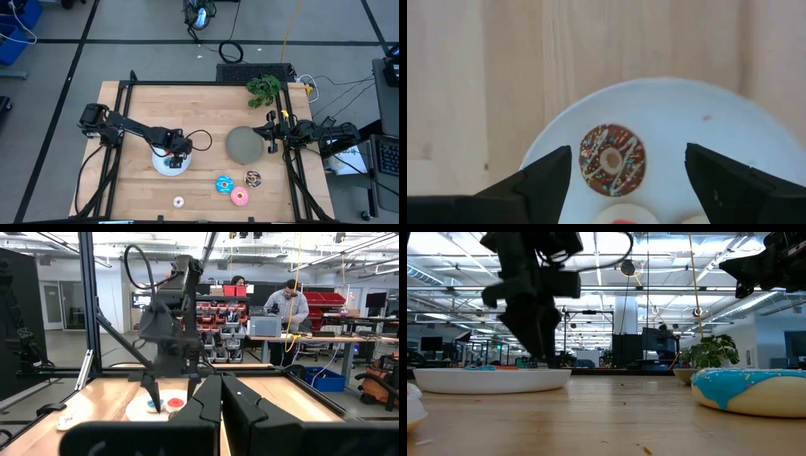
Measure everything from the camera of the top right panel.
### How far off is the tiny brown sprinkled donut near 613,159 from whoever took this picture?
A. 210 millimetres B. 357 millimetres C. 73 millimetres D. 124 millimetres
D

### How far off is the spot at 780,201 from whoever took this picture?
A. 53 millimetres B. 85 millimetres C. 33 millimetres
A

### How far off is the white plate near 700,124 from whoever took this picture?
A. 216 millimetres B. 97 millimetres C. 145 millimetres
C

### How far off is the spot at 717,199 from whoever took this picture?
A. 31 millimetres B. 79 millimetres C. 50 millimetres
B

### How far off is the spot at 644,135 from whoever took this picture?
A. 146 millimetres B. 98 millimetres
A

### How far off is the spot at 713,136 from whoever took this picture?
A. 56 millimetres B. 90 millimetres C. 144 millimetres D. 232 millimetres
C

